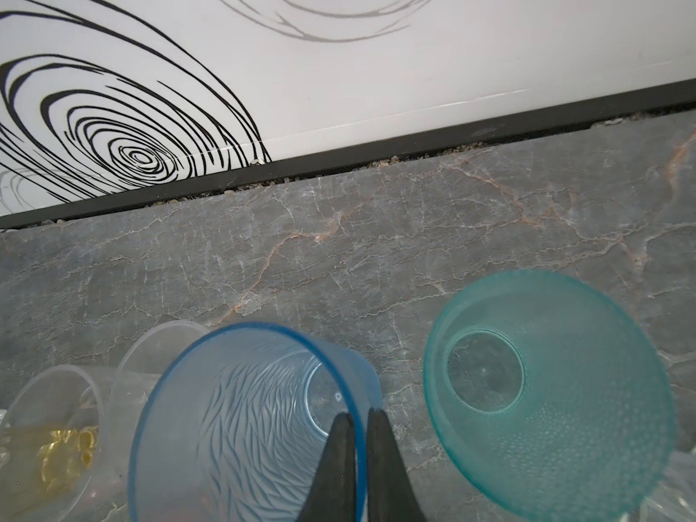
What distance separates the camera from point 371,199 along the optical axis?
10.53 inches

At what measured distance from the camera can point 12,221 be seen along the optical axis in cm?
42.1

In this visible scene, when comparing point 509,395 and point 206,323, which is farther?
point 206,323

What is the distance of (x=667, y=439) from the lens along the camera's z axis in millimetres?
90

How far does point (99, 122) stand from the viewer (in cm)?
30.0

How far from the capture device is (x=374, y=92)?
25.8cm

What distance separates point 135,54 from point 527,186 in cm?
32.8

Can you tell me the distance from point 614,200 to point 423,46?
182mm

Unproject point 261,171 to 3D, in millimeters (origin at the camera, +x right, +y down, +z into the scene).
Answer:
(-96, -93, 330)

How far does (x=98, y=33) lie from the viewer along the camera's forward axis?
22.3 cm

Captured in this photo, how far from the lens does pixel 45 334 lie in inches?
12.91

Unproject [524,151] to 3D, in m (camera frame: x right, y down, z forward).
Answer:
(0.150, -0.087, 0.242)

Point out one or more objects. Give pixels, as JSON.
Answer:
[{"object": "blue glass", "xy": [239, 416]}]

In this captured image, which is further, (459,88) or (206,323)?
(206,323)

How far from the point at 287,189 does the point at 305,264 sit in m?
0.079

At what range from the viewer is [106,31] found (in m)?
0.222

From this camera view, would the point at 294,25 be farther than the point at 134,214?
No

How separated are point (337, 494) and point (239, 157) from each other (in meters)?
0.338
